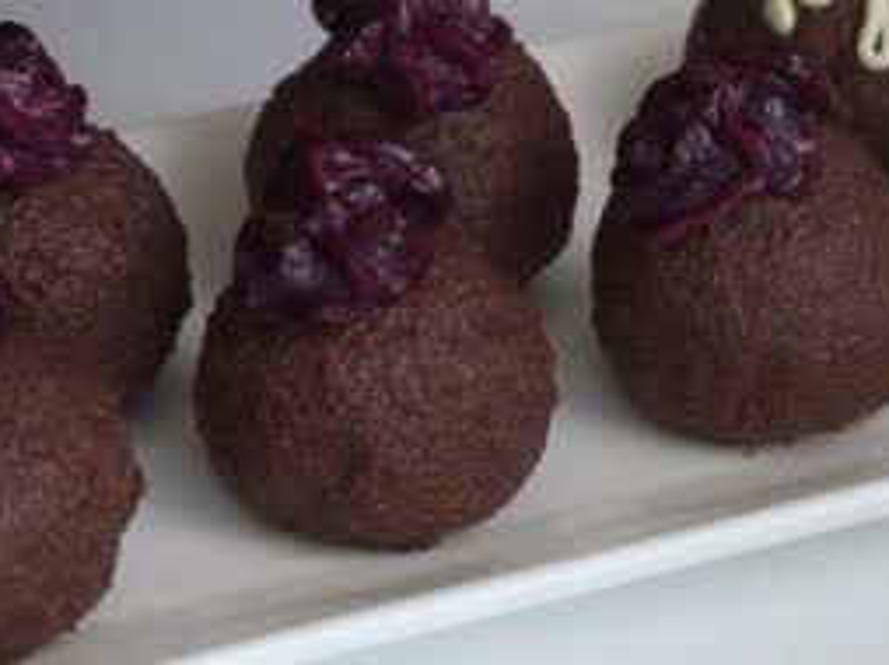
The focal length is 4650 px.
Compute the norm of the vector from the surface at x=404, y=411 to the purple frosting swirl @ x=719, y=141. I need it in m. 0.052 metres
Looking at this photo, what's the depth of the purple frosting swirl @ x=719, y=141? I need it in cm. 55.1 centimetres
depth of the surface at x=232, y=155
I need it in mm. 605 millimetres
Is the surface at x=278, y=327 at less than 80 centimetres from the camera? Yep
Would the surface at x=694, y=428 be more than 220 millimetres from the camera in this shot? Yep
